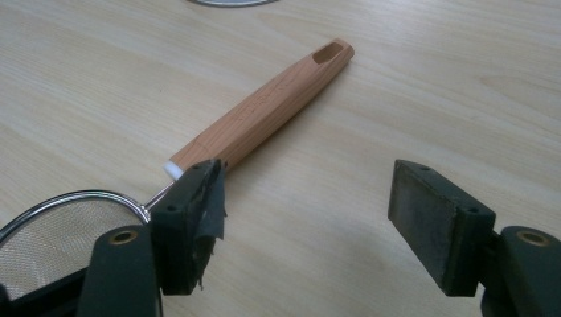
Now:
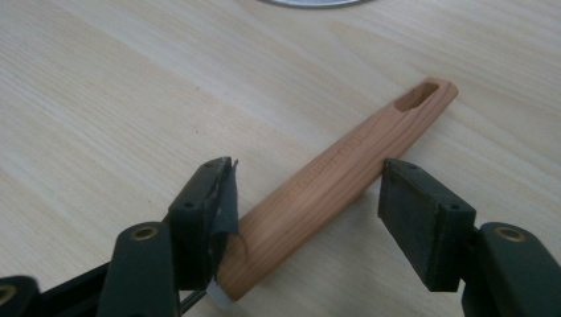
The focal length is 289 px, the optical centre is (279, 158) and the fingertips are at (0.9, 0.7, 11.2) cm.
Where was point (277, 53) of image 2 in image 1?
[219, 36]
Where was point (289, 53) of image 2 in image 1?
[227, 35]
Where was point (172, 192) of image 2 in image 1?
[141, 130]
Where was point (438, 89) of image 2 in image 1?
[343, 48]
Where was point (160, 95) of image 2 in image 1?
[134, 71]
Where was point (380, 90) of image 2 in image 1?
[296, 51]
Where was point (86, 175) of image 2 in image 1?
[77, 127]
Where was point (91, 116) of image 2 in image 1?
[82, 90]
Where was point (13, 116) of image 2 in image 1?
[24, 97]
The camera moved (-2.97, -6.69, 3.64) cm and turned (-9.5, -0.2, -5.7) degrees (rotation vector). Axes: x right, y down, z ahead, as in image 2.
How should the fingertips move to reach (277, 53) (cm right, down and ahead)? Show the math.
Same point in image 1: (219, 36)
Lens distortion: small
Corrected for the turn = (219, 36) rotated by (9.5, 0.2, 5.7) degrees = (231, -31)
Disparity in y = -31 - 53 = -84 px
Pixels from centre = -31 - 158 = -189 px
Depth = (focal length * move down - pixels from centre * move ahead) / disparity = (289 * (-6.69) - (-189) * 3.64) / (-84) = (-1933.41 - (-687.96)) / (-84) = -1245.45 / (-84) = 14.8 cm
Right of the camera = (x - centre x) * depth / focal length = (277 - 279) * 14.8 / 289 = -0.1 cm
Down from the camera = (y - centre y) * depth / focal length = (53 - 158) * 14.8 / 289 = -5.4 cm
Offset = (right, down, depth) - fingertips = (-0.1, -5.4, 14.8) - (0.9, 0.7, 11.2) = (-1.0, -6.1, 3.6) cm
Would the fingertips close on that exact spot? no
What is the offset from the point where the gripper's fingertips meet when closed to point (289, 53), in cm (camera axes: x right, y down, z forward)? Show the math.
Same point in image 1: (227, 35)
Lens distortion: small
Corrected for the turn = (227, 35) rotated by (9.5, 0.2, 5.7) degrees = (239, -31)
Disparity in y = -31 - 53 = -84 px
Pixels from centre = -31 - 158 = -189 px
Depth = (focal length * move down - pixels from centre * move ahead) / disparity = (289 * (-6.69) - (-189) * 3.64) / (-84) = (-1933.41 - (-687.96)) / (-84) = -1245.45 / (-84) = 14.8 cm
Right of the camera = (x - centre x) * depth / focal length = (289 - 279) * 14.8 / 289 = 0.5 cm
Down from the camera = (y - centre y) * depth / focal length = (53 - 158) * 14.8 / 289 = -5.4 cm
Offset = (right, down, depth) - fingertips = (0.5, -5.4, 14.8) - (0.9, 0.7, 11.2) = (-0.4, -6.1, 3.6) cm
Would the fingertips close on that exact spot? no
